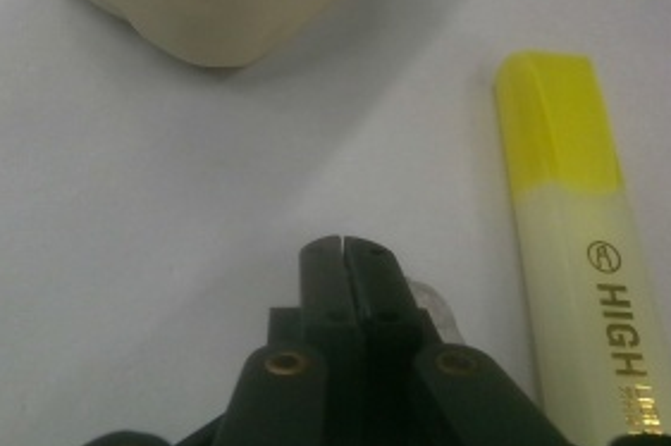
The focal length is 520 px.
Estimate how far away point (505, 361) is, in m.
0.111
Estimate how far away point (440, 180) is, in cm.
12.8
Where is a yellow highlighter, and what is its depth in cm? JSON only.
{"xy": [610, 387], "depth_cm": 9.6}
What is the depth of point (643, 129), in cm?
14.1
